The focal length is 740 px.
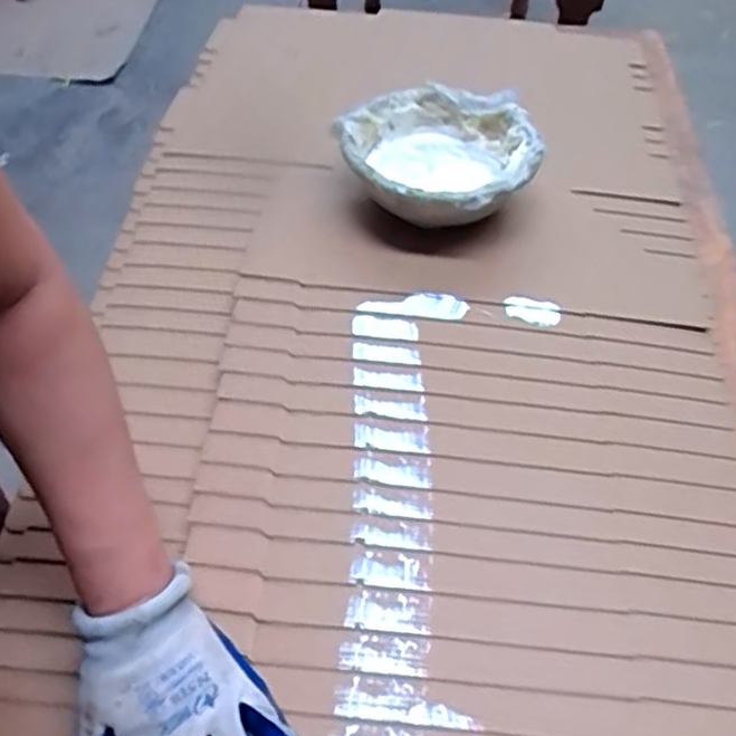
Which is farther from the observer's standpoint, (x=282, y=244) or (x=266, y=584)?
(x=282, y=244)

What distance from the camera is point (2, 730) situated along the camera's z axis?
0.500 metres

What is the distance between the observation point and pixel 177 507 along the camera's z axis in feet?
1.872

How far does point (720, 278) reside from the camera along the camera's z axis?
75.5cm

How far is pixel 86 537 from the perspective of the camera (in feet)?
1.472

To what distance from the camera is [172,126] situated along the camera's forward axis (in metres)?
0.879

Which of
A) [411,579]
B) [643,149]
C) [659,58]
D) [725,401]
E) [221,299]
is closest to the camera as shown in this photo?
[411,579]

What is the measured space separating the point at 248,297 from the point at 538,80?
27.08 inches

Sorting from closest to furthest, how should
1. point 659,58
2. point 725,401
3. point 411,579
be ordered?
1. point 411,579
2. point 725,401
3. point 659,58

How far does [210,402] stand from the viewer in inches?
24.45

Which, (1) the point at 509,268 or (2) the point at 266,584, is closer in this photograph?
(2) the point at 266,584

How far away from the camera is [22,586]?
551 millimetres

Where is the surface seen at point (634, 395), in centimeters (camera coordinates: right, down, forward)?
(22.6, 2.4, 61.7)

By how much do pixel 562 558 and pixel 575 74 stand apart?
2.609 feet

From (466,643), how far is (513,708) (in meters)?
0.049

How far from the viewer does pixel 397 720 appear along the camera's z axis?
478 millimetres

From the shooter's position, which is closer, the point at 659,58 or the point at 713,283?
the point at 713,283

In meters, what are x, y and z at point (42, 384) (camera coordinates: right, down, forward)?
(-0.188, 0.010, 0.430)

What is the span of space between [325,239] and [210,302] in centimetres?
13.5

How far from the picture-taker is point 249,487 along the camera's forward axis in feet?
1.867

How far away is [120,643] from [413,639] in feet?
0.627

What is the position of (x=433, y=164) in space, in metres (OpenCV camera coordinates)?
(0.072, -0.223, 0.801)

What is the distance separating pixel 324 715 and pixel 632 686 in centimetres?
20.7
